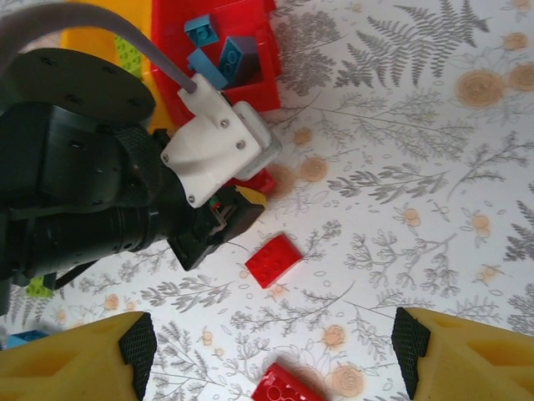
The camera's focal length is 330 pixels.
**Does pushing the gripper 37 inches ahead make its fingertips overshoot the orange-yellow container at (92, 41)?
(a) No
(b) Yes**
b

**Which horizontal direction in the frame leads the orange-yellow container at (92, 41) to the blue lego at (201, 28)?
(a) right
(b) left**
a

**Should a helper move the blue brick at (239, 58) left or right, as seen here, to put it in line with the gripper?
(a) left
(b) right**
b

